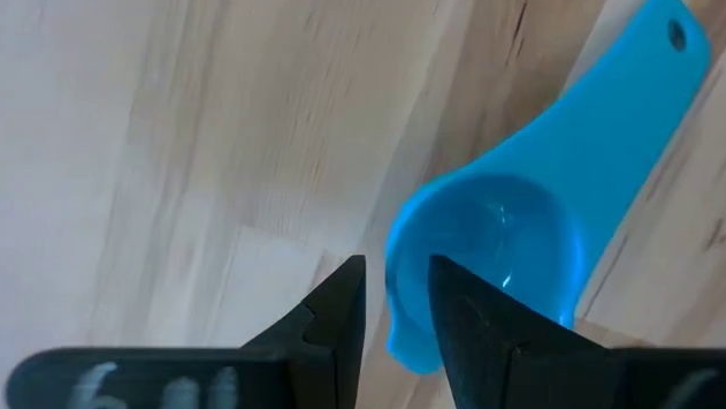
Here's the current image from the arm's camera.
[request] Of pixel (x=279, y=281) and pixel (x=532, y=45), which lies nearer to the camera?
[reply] pixel (x=532, y=45)
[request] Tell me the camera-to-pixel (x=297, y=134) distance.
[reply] about 0.128 metres
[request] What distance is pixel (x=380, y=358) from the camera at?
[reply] about 0.153 metres
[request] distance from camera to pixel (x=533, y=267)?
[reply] about 0.121 metres
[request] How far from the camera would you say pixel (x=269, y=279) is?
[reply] about 0.143 metres
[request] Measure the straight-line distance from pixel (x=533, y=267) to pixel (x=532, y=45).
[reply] about 0.072 metres
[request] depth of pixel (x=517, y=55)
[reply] about 0.121 metres
